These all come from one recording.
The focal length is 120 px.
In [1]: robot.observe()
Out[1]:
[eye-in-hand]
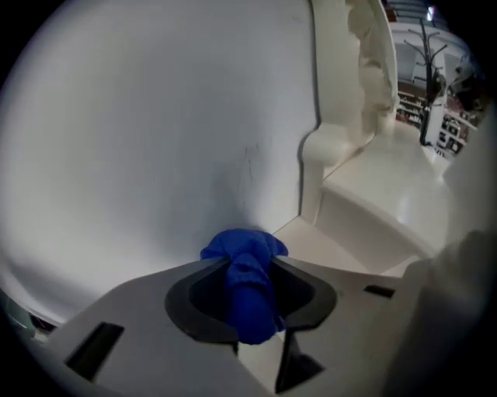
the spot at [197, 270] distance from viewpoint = 6.5 centimeters
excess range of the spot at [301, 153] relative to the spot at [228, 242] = 2.3 centimeters
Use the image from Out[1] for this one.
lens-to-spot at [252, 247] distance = 9.2 centimeters
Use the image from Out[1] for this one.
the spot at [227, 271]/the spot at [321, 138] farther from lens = the spot at [321, 138]
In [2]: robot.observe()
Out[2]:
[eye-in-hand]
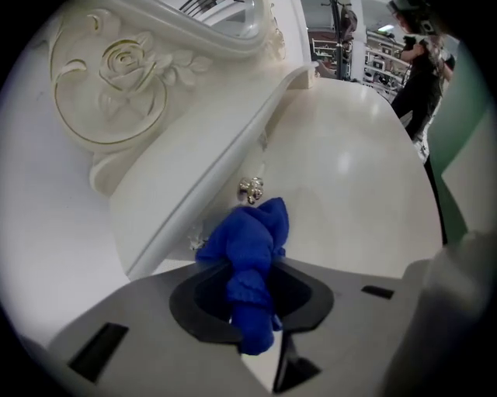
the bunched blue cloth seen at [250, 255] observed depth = 8.0 centimeters
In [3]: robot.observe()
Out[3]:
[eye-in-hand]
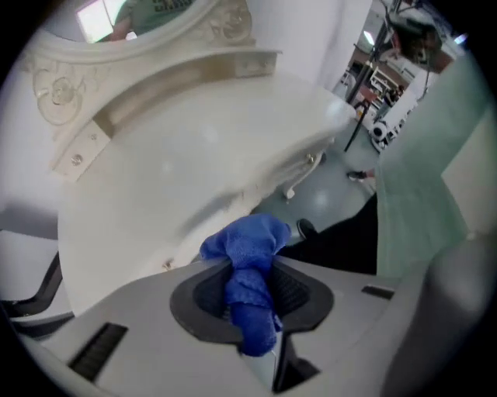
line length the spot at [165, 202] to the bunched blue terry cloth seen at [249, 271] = 13.1 centimeters
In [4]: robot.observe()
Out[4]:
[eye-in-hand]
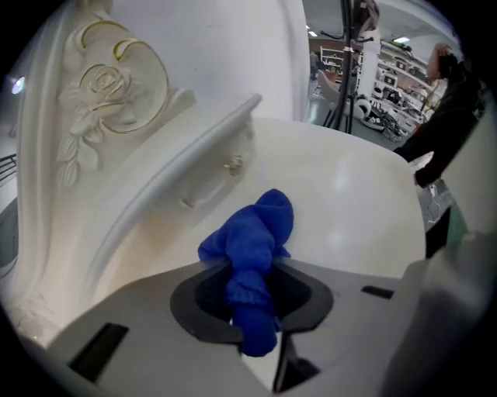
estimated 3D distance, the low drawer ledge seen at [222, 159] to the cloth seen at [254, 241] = 9.0 centimeters
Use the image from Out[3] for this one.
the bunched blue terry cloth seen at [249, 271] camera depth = 8.5 centimeters
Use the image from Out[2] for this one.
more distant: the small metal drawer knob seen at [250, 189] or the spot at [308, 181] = the spot at [308, 181]
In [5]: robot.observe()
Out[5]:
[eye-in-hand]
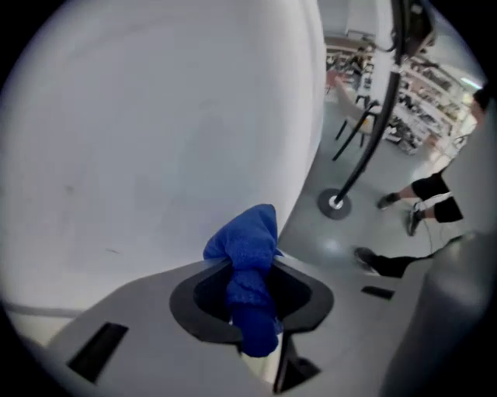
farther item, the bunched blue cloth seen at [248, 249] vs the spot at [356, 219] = the spot at [356, 219]
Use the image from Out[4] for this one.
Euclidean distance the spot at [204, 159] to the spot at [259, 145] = 13.3 centimeters
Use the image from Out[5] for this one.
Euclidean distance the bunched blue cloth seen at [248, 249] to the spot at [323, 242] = 89.8 centimeters
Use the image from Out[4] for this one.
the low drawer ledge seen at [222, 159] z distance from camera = 12.3 centimeters
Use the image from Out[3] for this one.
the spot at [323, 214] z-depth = 98.4 centimeters
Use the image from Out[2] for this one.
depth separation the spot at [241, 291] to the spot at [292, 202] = 7.0 centimeters
